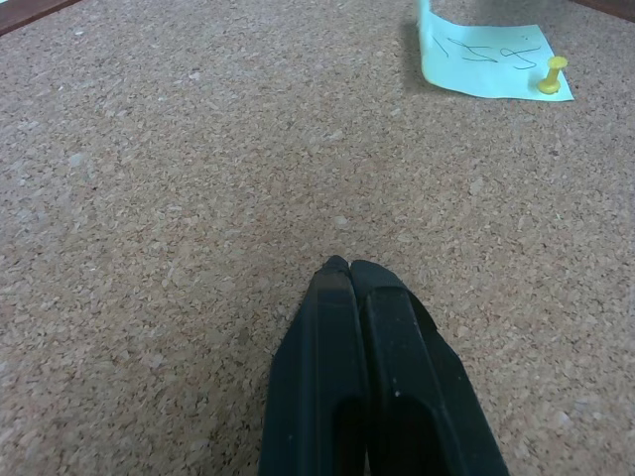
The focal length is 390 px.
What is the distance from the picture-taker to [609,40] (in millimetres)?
173

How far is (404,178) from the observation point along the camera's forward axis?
0.408 ft

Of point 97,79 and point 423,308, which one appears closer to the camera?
point 423,308

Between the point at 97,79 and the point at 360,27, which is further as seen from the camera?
the point at 360,27

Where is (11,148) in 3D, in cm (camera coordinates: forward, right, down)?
(12.5, -9.9, -3.0)

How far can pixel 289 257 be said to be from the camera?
0.108m

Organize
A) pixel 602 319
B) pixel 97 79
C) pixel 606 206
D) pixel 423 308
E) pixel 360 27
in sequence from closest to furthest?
1. pixel 423 308
2. pixel 602 319
3. pixel 606 206
4. pixel 97 79
5. pixel 360 27

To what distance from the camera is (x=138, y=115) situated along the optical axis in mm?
135

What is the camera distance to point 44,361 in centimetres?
9.1

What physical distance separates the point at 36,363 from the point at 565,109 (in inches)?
7.35

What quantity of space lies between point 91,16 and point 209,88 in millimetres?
74

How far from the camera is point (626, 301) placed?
0.105 metres

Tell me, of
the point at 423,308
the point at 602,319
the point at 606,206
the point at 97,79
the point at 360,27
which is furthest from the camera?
the point at 360,27

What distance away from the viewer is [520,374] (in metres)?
0.093

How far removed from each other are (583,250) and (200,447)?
11.5 centimetres

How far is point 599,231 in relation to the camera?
11.6 centimetres

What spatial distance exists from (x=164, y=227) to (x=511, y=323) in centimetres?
9.8

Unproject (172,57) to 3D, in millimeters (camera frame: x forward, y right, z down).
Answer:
(153, -57, -73)

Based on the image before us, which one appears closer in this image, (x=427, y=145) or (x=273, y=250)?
(x=273, y=250)

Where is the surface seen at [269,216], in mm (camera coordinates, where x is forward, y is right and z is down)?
(115, -14, -7)

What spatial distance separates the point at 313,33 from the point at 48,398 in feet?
0.519

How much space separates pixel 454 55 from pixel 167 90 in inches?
4.57

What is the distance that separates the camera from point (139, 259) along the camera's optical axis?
106 mm
